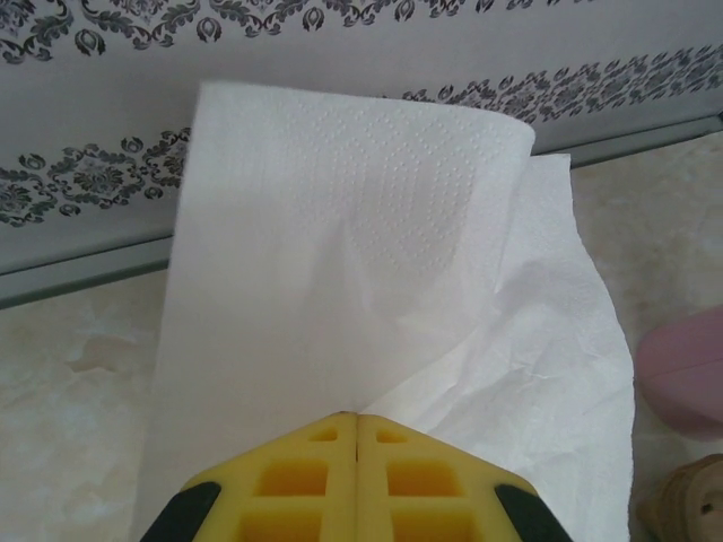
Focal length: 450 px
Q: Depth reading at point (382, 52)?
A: 11.7 inches
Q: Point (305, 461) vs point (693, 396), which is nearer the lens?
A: Point (305, 461)
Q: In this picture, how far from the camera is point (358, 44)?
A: 11.2 inches
